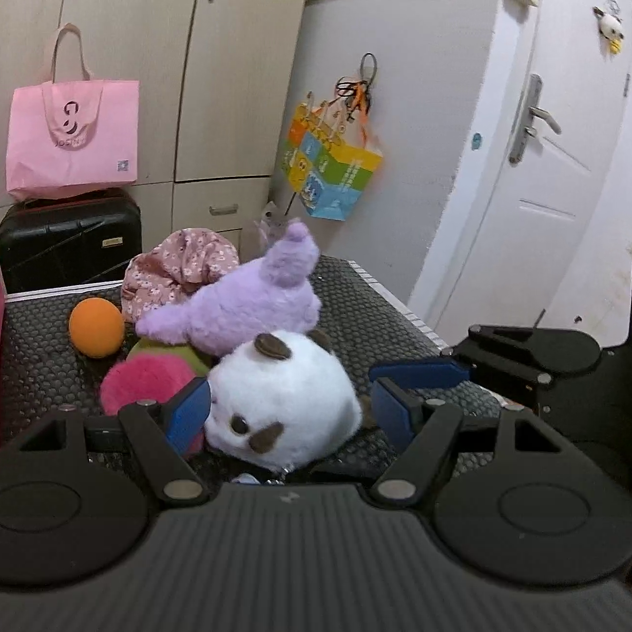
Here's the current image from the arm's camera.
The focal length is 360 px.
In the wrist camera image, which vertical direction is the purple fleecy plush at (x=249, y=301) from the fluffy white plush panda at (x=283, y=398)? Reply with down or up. up
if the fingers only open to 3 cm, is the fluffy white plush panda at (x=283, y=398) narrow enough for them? no
